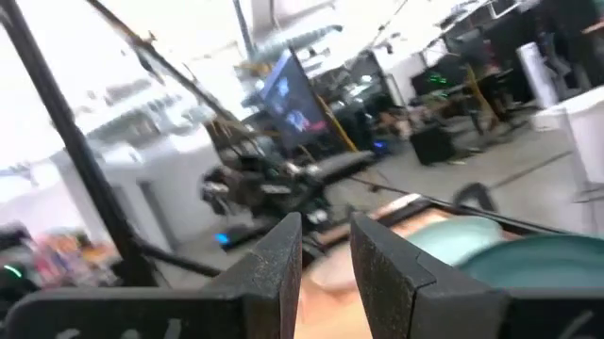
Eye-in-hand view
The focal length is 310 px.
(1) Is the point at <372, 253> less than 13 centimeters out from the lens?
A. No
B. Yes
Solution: B. Yes
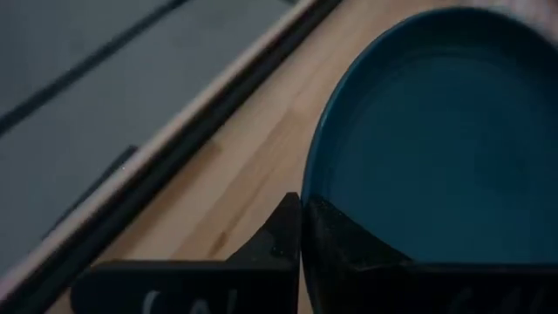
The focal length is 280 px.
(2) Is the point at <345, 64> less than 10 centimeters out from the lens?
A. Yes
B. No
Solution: B. No
